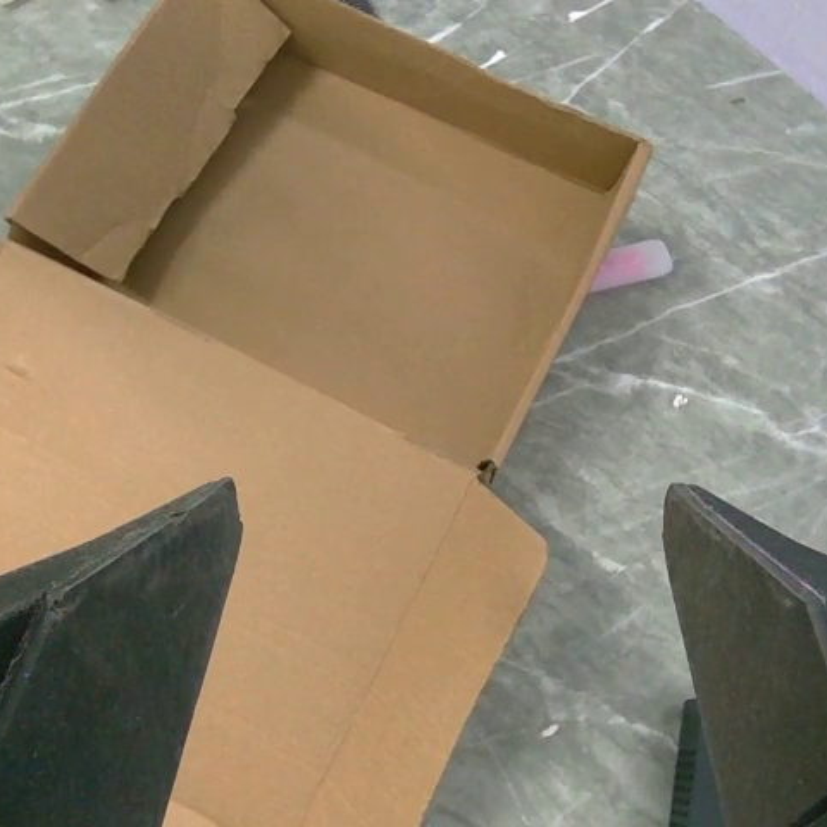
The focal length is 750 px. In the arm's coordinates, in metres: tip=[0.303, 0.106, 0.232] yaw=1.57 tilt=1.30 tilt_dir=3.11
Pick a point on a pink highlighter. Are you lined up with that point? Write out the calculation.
Pink highlighter: pixel (636, 262)
Going straight down, the gripper lands at: (425, 634)
Offset right in the image ~ 0.121 m
Offset up in the image ~ 0.226 m
Image right, in the arm's axes = (cos(yaw), sin(yaw)) = (cos(1.57), sin(1.57)) = (0.001, 1.000)
Image up, in the arm's axes = (-sin(yaw), cos(yaw)) = (-1.000, 0.001)
Move = offset right * image right + offset up * image up = 0.121 * (0.001, 1.000) + 0.226 * (-1.000, 0.001) = (-0.226, 0.121) m
Goal = tip + move = (0.303, 0.106) + (-0.226, 0.121) = (0.077, 0.227) m
Length of the move = sqrt((-0.226)**2 + 0.121**2) = 0.256 m
Lined up (within 0.02 m)? 0.256 >= 0.02, so no
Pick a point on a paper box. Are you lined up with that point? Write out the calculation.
Paper box: pixel (266, 309)
Going straight down, the gripper lands at: (425, 634)
Offset right in the image ~ -0.093 m
Offset up in the image ~ 0.178 m
Image right, in the arm's axes = (cos(yaw), sin(yaw)) = (cos(1.57), sin(1.57)) = (0.001, 1.000)
Image up, in the arm's axes = (-sin(yaw), cos(yaw)) = (-1.000, 0.001)
Move = offset right * image right + offset up * image up = -0.093 * (0.001, 1.000) + 0.178 * (-1.000, 0.001) = (-0.178, -0.093) m
Goal = tip + move = (0.303, 0.106) + (-0.178, -0.093) = (0.125, 0.013) m
Length of the move = sqrt((-0.178)**2 + (-0.093)**2) = 0.201 m
Lined up (within 0.02 m)? 0.201 >= 0.02, so no
